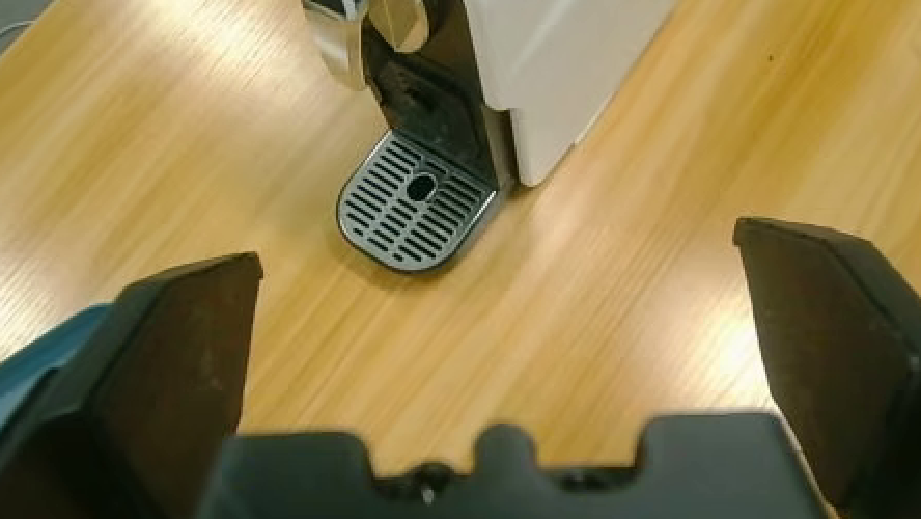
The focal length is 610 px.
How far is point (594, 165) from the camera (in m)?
0.39
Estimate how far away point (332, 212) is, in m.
0.40
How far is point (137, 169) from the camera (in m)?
0.43
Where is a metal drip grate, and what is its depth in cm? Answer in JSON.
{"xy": [411, 206], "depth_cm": 37.0}
